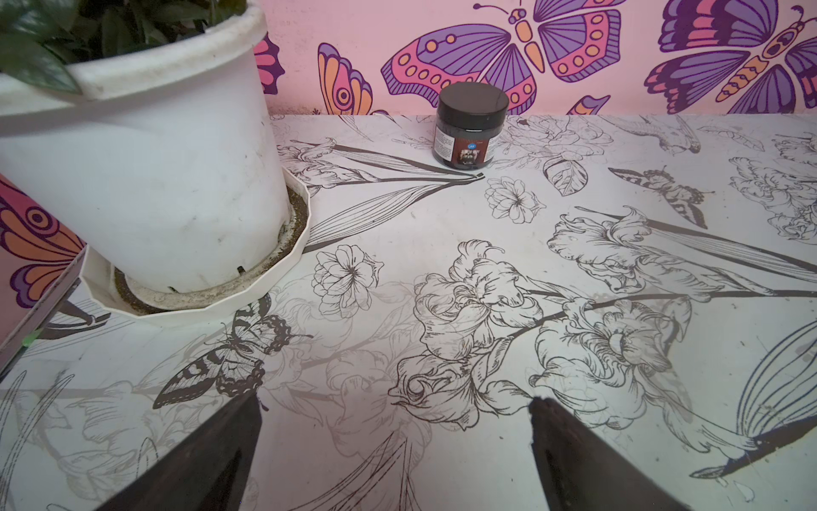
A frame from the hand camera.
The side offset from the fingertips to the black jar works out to 2.7 inches right.
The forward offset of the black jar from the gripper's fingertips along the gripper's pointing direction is 9.1 inches.
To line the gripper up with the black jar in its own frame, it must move 3.1 inches up.
